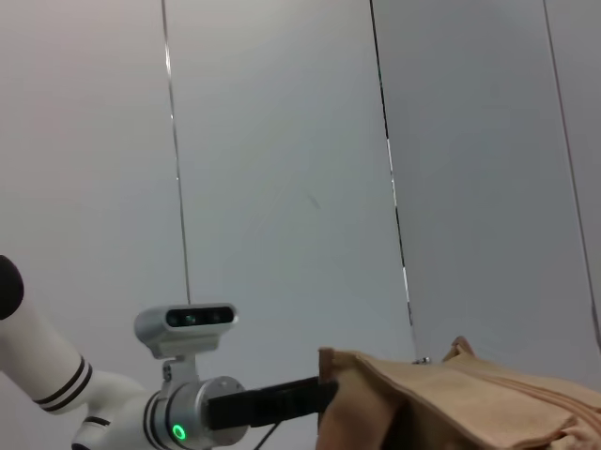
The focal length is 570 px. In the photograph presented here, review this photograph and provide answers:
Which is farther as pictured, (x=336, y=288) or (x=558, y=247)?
(x=336, y=288)

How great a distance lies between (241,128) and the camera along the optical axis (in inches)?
37.52

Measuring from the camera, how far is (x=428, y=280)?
3.194 ft

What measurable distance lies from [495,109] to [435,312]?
1.157ft

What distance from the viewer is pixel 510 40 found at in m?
0.768

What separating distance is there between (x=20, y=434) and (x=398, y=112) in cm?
77.1

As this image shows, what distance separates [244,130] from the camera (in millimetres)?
954

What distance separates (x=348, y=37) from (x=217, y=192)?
39.2cm

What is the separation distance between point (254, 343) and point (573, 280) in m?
0.472

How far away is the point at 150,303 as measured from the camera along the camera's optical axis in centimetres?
85.5

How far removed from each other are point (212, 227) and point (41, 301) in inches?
10.44

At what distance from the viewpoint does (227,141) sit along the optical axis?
940 mm

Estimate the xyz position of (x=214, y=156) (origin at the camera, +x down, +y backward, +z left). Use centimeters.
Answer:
(-11.5, -92.8, 15.1)

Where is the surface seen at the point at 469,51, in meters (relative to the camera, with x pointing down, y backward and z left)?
(-0.259, -0.845, -0.239)

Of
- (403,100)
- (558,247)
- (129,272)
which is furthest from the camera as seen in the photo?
(403,100)

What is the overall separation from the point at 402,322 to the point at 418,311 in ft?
0.110

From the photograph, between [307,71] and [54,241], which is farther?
[307,71]

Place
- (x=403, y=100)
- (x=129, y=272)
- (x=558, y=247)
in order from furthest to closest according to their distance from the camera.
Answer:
(x=403, y=100)
(x=129, y=272)
(x=558, y=247)

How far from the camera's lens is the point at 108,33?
0.894m

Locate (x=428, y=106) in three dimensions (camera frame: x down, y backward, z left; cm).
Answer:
(-19.8, -94.1, -20.1)

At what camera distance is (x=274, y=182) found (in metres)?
0.960

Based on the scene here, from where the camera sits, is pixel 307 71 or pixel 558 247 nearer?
pixel 558 247

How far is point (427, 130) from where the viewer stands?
948mm
